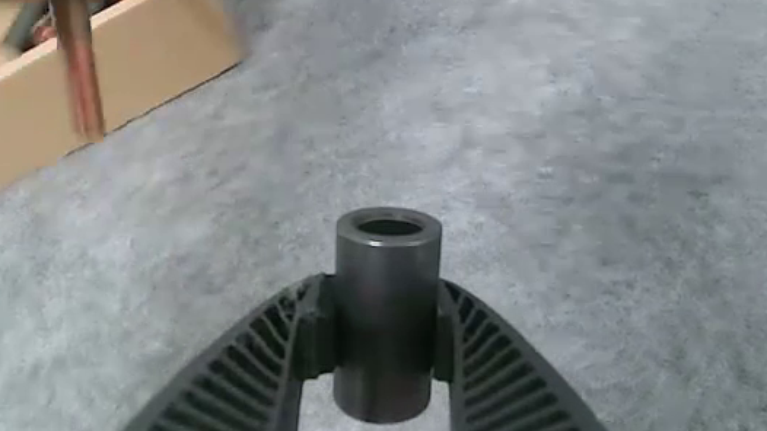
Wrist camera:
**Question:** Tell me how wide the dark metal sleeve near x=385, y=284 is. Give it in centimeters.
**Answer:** My estimate is 1.9 centimeters.

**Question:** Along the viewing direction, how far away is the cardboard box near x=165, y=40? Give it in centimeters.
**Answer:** That's 32.2 centimeters.

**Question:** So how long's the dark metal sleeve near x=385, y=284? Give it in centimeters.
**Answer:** Around 4.3 centimeters, longest side.

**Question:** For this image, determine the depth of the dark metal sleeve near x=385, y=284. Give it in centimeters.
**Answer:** Somewhere near 12.3 centimeters.

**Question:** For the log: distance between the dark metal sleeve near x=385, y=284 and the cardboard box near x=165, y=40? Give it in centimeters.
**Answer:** Close to 24.9 centimeters.

